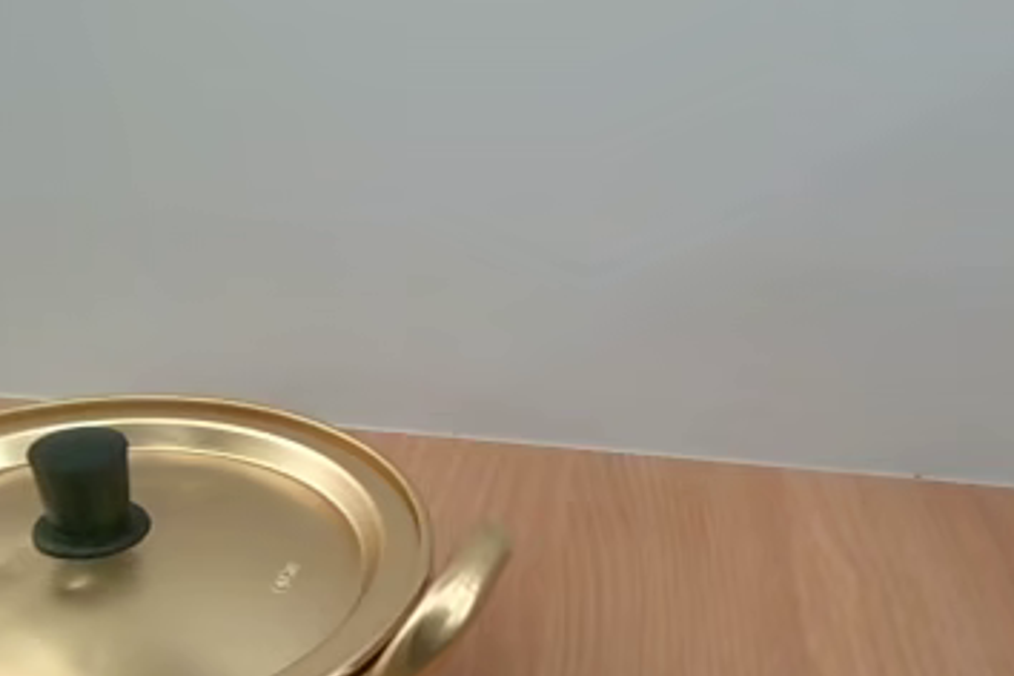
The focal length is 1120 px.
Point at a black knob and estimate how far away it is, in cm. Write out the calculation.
Pixel: (87, 496)
Edges: (84, 427), (93, 558)
Size in pixels = √((93 - 84)² + (558 - 427)²) = 131 px
Actual size ≈ 3.2 cm
Depth = focal length × actual size / size in pixels = 1120 × 3.2 / 131 = 27.4 cm
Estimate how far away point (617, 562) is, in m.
0.426
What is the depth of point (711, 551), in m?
0.438
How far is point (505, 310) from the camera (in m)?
0.477
